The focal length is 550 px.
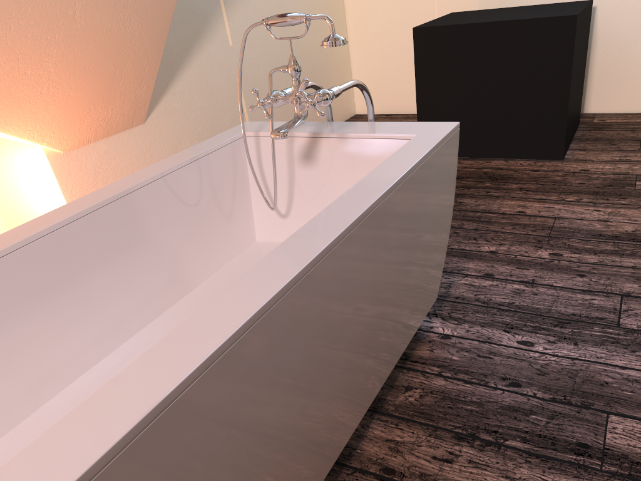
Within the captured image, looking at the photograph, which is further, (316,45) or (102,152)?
(316,45)

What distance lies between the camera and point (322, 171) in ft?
5.99

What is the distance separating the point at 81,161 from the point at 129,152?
0.92 feet

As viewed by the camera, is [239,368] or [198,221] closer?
[239,368]

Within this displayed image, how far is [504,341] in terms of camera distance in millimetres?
1787

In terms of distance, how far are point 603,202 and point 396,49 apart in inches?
95.7

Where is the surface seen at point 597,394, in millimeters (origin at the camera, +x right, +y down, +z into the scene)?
(767, 364, 1537)

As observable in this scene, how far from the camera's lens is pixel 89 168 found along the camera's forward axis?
2.54m

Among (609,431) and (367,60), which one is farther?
(367,60)

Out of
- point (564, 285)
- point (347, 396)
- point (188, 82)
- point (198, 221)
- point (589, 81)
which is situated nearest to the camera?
point (347, 396)

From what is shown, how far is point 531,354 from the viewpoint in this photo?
5.63 ft

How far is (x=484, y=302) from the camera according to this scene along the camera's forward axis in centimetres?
200

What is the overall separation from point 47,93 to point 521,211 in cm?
210

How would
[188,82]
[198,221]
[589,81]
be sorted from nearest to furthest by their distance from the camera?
[198,221] < [188,82] < [589,81]

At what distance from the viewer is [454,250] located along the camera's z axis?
2382 millimetres

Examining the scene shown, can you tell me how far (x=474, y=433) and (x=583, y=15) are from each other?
2.65 m

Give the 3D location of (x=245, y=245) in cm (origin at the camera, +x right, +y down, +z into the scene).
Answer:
(-26, -6, 194)

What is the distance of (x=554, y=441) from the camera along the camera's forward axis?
1.42 meters

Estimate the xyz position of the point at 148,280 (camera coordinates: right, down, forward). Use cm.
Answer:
(-49, 5, 159)

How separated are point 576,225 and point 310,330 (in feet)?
6.10

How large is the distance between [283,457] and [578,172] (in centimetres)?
261

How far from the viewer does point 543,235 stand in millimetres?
2408

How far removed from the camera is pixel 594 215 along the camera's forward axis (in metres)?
2.51
